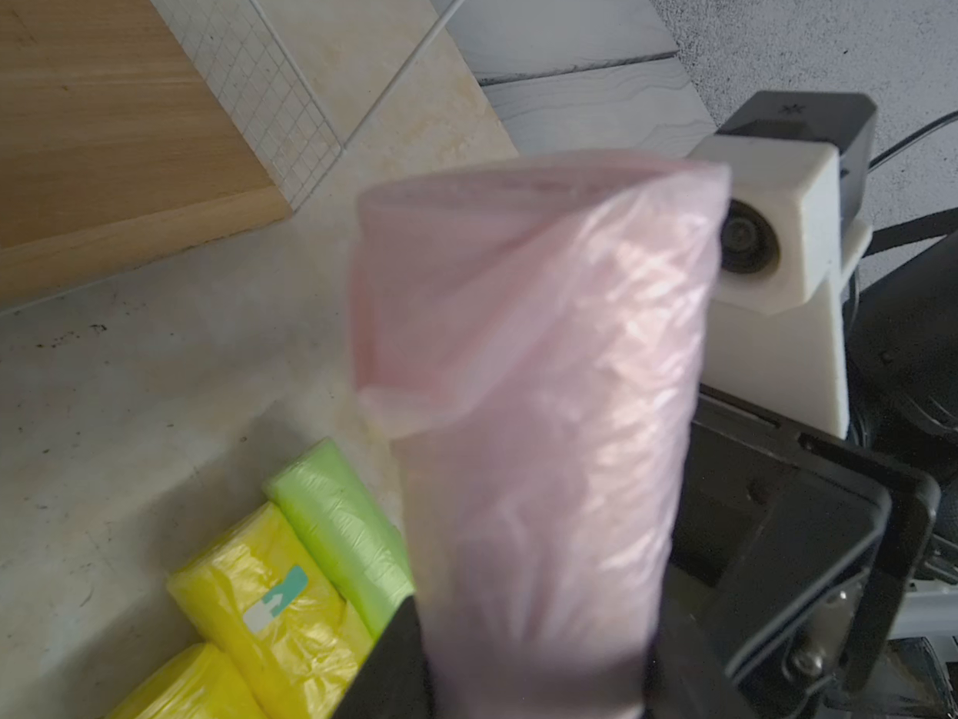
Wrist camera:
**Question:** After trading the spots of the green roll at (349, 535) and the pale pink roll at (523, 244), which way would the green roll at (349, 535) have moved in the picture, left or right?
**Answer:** Right.

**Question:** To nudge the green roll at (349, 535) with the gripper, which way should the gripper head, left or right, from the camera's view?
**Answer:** Left.

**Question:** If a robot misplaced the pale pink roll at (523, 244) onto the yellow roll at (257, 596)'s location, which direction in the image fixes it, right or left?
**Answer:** Right.

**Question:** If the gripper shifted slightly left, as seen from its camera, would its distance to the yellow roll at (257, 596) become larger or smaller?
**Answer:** Smaller.

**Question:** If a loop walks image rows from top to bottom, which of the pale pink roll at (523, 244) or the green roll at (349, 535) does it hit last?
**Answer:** The green roll.

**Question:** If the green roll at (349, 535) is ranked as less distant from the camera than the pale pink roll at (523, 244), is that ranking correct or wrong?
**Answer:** Wrong.

